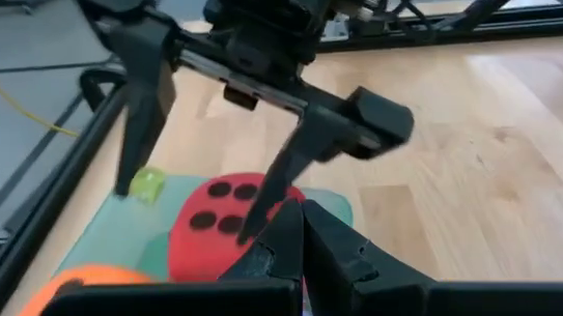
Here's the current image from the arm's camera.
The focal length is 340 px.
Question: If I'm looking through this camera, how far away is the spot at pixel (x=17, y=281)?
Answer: 10.7 inches.

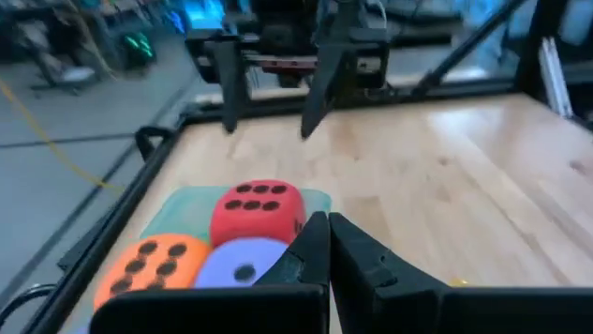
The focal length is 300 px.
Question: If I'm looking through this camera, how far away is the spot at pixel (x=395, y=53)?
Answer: 37.2 inches.

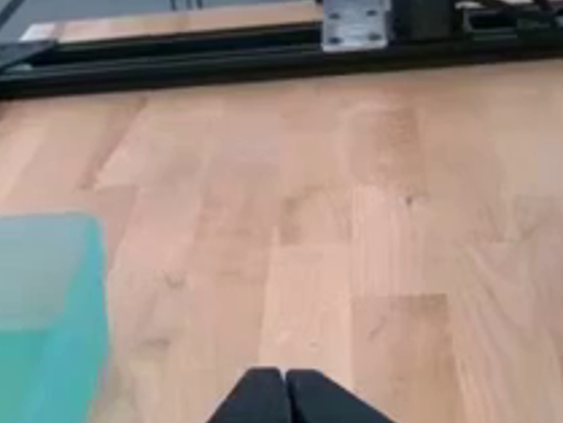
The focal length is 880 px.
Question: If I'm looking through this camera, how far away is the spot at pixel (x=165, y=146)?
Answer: 24.5 inches.

